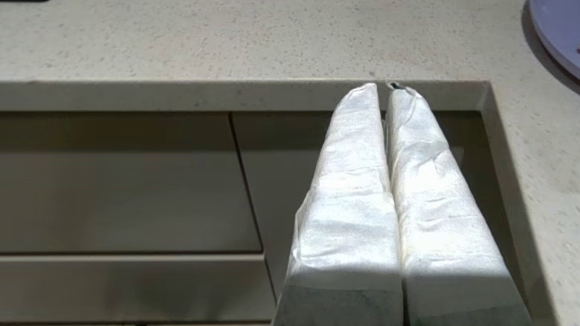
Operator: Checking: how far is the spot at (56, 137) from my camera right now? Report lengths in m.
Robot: Looks like 0.470 meters.
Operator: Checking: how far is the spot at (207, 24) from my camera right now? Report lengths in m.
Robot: Looks like 0.411 meters.
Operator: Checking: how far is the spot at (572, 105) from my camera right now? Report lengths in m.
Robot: Looks like 0.335 meters.
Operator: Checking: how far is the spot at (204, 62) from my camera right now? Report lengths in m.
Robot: Looks like 0.388 meters.
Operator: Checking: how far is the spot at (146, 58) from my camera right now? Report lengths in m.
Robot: Looks like 0.396 meters.
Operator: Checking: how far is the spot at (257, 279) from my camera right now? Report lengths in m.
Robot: Looks like 0.776 meters.
